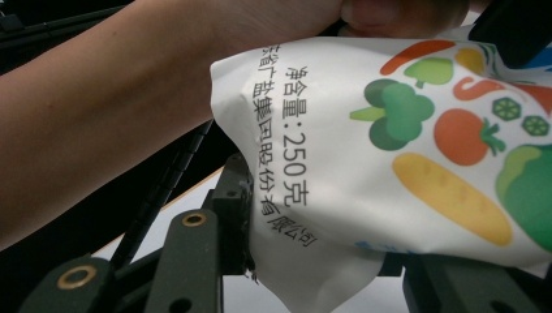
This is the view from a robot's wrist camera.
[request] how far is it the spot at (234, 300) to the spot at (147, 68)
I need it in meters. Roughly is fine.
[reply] 0.20 m
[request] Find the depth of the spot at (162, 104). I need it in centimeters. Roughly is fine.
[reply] 12 cm
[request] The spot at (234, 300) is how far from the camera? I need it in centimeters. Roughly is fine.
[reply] 23 cm
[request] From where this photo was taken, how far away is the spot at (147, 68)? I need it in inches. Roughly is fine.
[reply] 4 in
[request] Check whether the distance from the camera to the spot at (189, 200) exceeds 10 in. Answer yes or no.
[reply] Yes
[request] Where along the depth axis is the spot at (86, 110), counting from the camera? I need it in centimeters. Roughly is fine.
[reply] 11 cm
